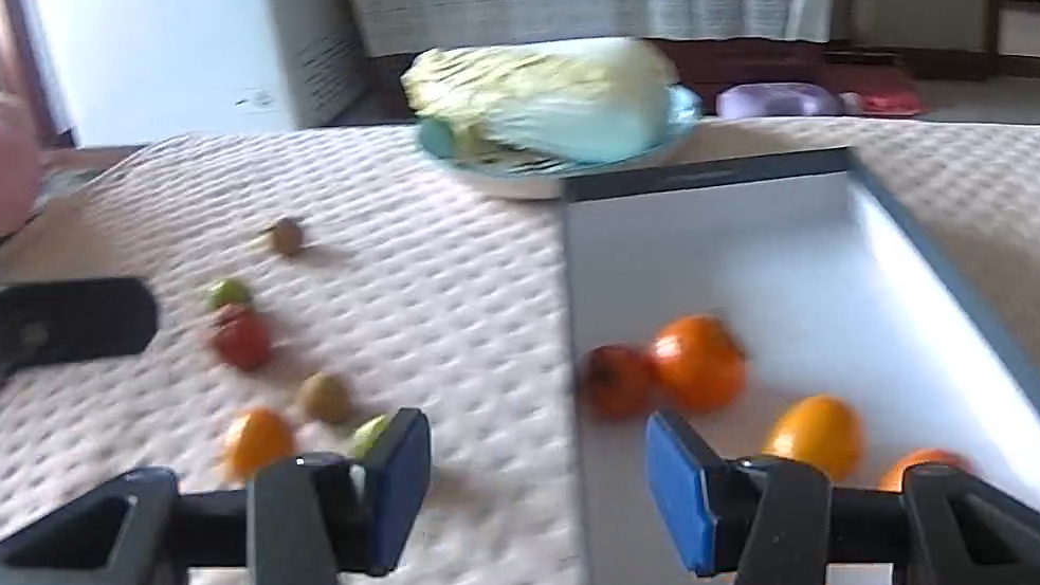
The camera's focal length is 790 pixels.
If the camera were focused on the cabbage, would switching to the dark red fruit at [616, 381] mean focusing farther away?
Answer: no
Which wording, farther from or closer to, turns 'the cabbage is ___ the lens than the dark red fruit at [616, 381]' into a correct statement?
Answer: farther from
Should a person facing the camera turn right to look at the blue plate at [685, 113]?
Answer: no
